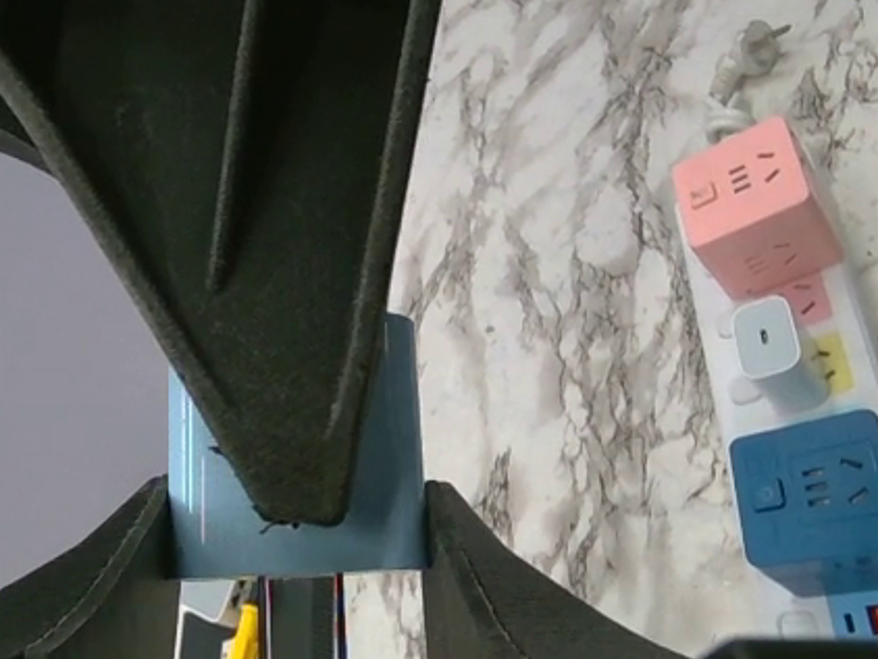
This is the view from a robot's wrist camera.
- Between the power strip @ 841,348 and the plug @ 777,356, which sits closer to the tool tip? Tell me briefly.
- My pick is the plug.
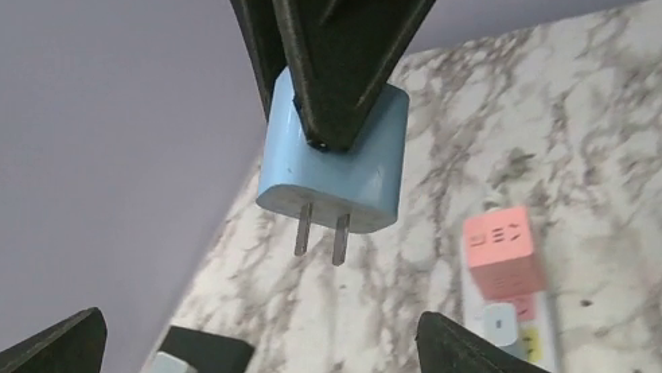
- Between the power strip @ 532,306 and the plug @ 343,191, which sits closer to the tool tip? Tell me briefly.
- My pick is the plug.
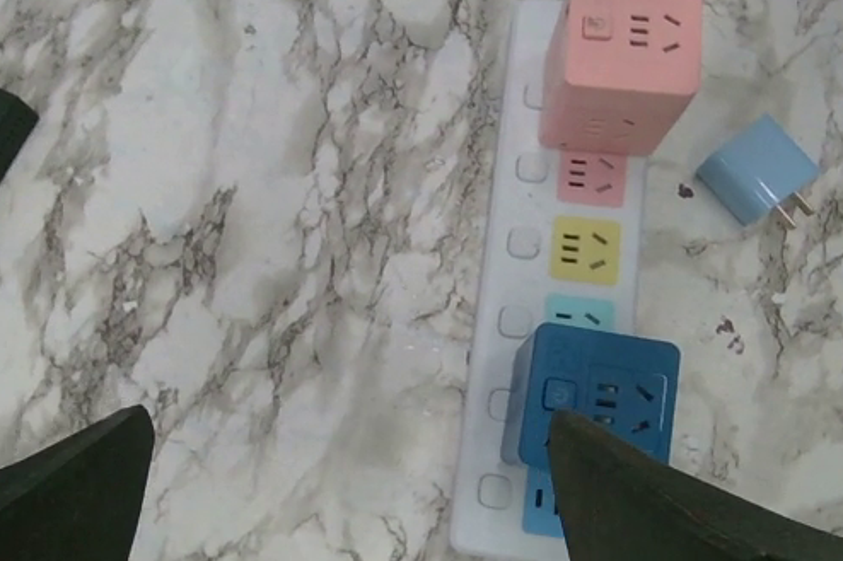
- Between the plug @ 758,171 and the pink adapter @ 622,63, which sits closer to the tool tip? Tell me briefly.
- My pick is the pink adapter.
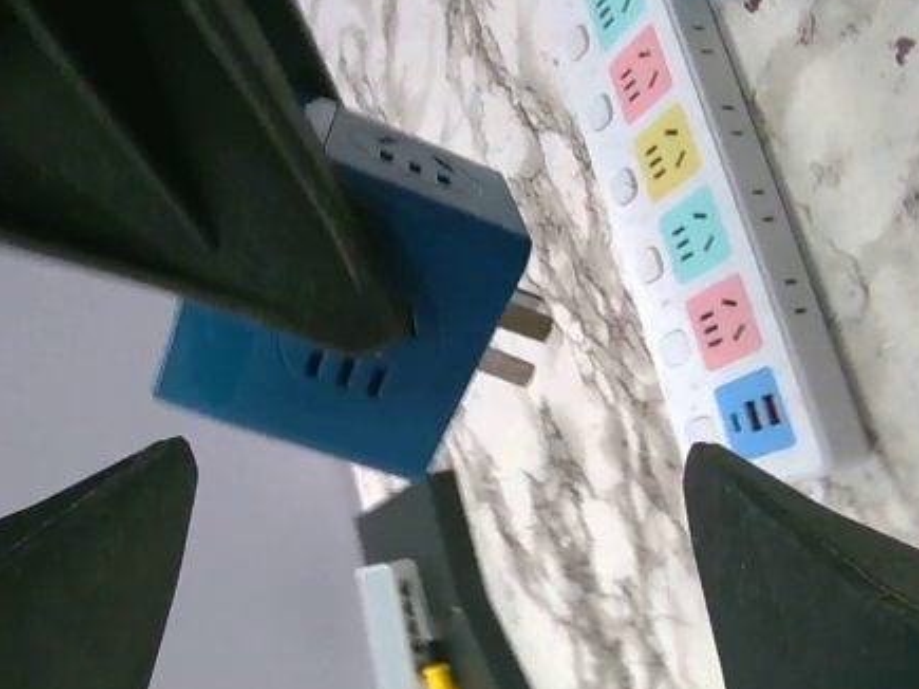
- Between the blue cube adapter @ 448,231 and the white power strip @ 734,326, which sits closer to the tool tip? Tell me briefly.
- My pick is the blue cube adapter.
